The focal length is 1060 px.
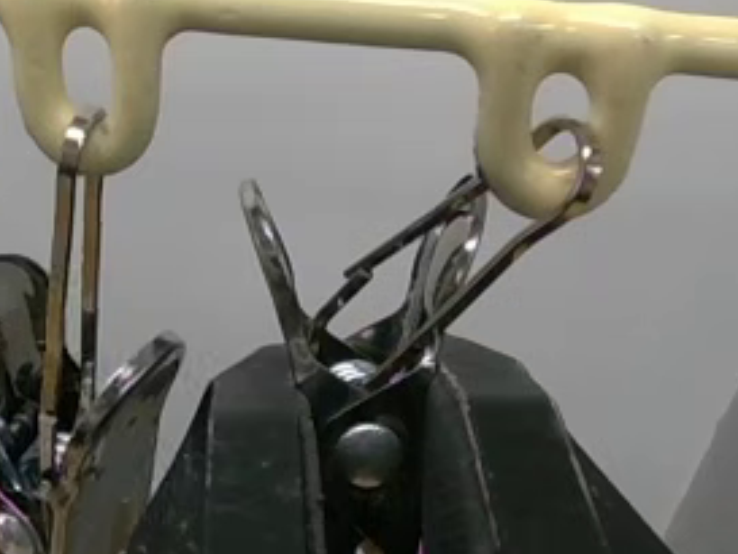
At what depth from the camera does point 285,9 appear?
3.63 inches

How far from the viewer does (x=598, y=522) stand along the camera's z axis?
0.074 metres

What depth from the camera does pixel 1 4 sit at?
0.096m

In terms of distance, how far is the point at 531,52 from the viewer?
3.41 inches

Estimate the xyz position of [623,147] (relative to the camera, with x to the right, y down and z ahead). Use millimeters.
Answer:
(20, -10, 86)

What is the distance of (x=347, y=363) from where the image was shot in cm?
9.5

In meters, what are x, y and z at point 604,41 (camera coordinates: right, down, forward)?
(0.019, -0.019, 0.087)

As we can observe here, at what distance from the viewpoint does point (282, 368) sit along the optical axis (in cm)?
9.2

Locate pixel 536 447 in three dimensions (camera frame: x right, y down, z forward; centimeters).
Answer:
(1.2, 1.3, 8.0)

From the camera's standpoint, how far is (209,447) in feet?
0.263

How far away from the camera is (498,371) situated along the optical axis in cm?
9.0

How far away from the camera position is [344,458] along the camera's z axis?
89mm
